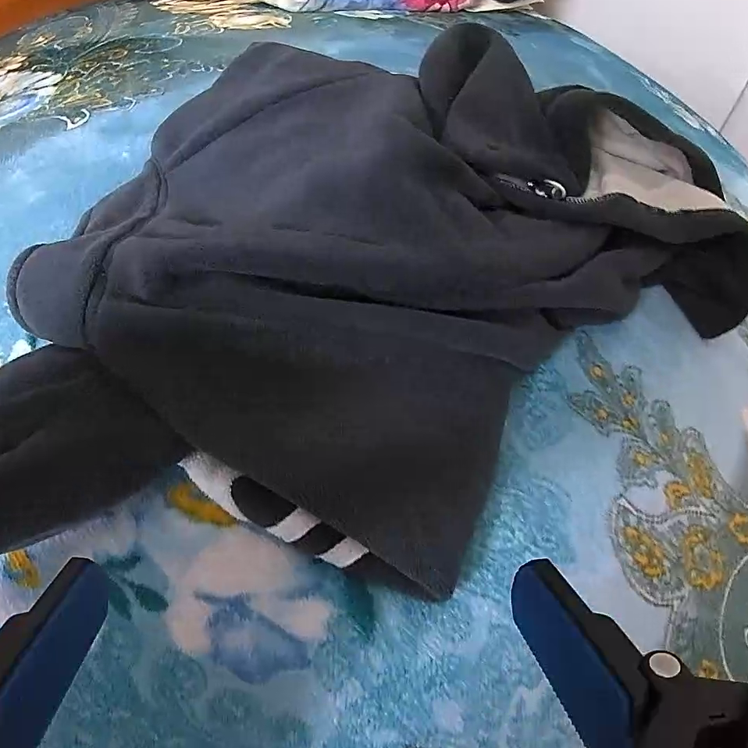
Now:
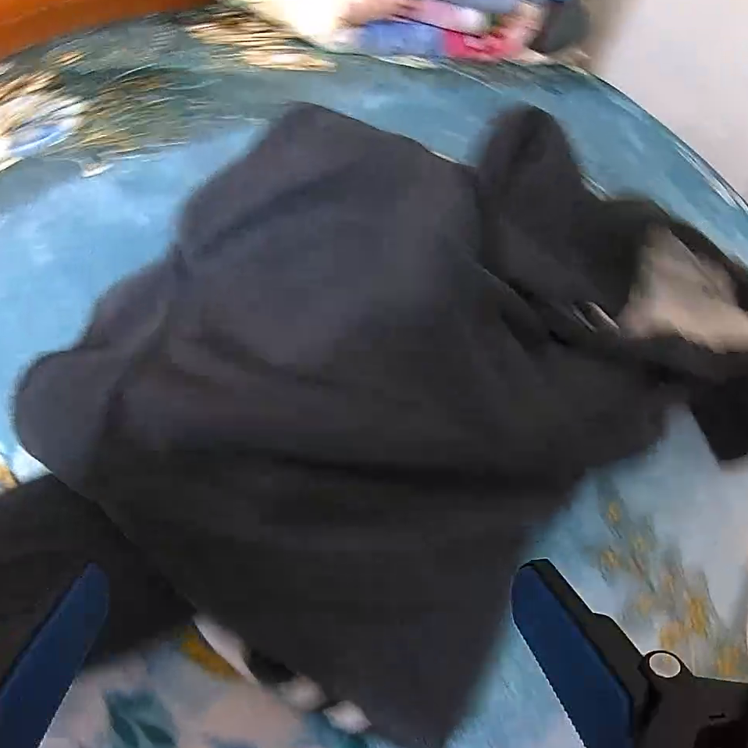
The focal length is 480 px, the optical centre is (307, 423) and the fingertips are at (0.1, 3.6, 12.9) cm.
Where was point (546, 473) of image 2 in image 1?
[522, 326]
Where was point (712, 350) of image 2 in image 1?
[666, 210]
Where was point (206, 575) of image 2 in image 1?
[198, 407]
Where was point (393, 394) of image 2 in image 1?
[363, 240]
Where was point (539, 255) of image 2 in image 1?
[490, 140]
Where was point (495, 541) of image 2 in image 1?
[482, 385]
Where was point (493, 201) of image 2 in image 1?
[442, 100]
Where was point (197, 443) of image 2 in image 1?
[183, 286]
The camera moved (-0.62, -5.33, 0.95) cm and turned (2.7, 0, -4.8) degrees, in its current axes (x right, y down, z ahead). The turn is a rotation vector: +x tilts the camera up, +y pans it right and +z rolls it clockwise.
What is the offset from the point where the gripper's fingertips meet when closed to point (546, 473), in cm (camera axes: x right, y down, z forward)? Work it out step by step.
In image 1: (522, 326)
Lens distortion: too large to triangulate
Depth ≈ 18.8 cm
Right of the camera ≈ 10.3 cm
Down from the camera ≈ 2.1 cm
From the fingertips = (right, down, depth) - fingertips = (10.3, 2.1, 18.8) - (0.1, 3.6, 12.9) = (10.2, -1.5, 5.9) cm
Would the fingertips close on that exact spot? no
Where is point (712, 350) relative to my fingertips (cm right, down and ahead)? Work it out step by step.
In image 1: (666, 210)
Lens distortion: too large to triangulate
Depth ≈ 19.7 cm
Right of the camera ≈ 23.0 cm
Down from the camera ≈ -4.1 cm
From the fingertips = (right, down, depth) - fingertips = (23.0, -4.1, 19.7) - (0.1, 3.6, 12.9) = (22.9, -7.7, 6.8) cm
Would the fingertips close on that exact spot? no
